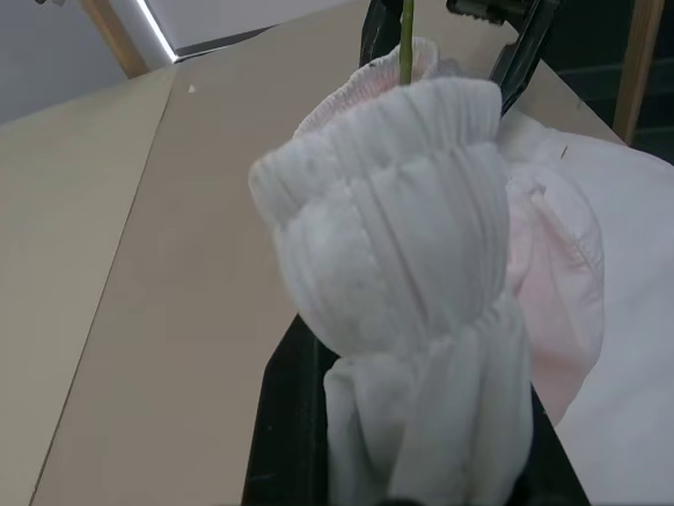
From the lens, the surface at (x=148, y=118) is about 57 centimeters away.
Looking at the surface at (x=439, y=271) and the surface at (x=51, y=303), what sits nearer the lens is the surface at (x=439, y=271).
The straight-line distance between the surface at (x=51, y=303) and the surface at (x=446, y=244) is 41 centimeters.
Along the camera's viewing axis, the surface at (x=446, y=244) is 7 centimeters out.
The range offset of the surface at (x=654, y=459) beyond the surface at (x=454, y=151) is 12 centimeters.
